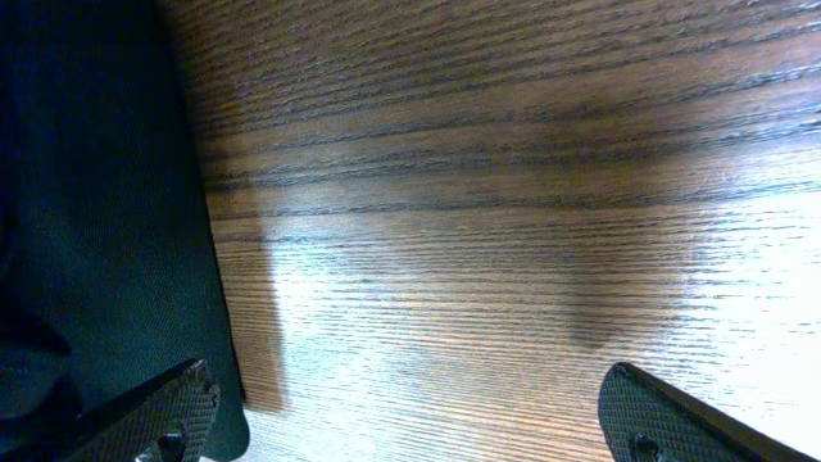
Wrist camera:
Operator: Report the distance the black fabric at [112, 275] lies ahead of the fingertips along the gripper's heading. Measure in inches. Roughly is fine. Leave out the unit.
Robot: 2
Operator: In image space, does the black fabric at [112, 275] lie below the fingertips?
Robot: no
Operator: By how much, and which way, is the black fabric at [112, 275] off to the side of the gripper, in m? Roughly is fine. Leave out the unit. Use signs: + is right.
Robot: -0.10
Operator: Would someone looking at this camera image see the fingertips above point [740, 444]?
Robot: yes
